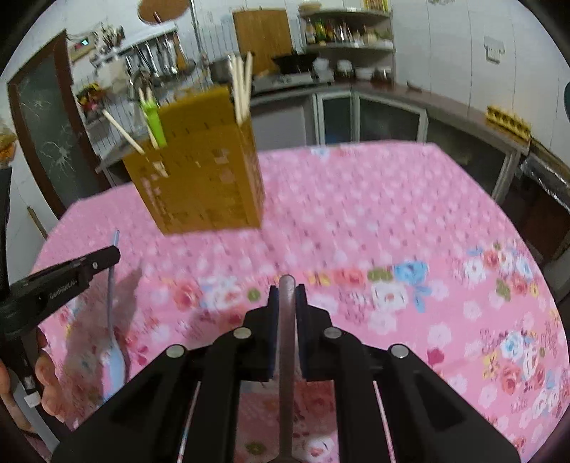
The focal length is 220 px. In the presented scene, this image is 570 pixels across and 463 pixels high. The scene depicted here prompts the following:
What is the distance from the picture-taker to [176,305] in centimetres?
20.4

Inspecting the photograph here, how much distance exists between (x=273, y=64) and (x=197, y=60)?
0.569m

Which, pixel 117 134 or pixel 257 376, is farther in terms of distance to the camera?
pixel 117 134

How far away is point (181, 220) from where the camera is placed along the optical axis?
267 mm

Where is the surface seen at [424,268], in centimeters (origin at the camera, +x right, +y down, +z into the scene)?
(14.9, 3.7, 20.0)

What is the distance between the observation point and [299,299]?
110 millimetres

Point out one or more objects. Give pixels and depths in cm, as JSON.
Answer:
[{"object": "dark brown utensil handle", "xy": [287, 356], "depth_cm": 10.4}, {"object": "kitchen counter", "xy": [399, 92], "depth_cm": 94.1}]

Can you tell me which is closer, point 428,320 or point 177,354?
point 177,354

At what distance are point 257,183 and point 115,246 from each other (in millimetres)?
187

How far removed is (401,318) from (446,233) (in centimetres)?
14.1

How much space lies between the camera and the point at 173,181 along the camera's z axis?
0.734 ft

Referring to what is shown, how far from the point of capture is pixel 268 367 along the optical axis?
68 millimetres

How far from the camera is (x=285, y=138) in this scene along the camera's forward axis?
1.239 m

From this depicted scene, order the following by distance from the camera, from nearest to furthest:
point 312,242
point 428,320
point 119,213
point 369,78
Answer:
point 428,320, point 312,242, point 119,213, point 369,78

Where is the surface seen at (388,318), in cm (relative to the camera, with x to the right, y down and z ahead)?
(9.2, 7.6, 17.0)

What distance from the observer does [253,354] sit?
0.073 metres

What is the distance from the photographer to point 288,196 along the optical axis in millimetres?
308

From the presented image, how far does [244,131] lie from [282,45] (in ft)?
5.497
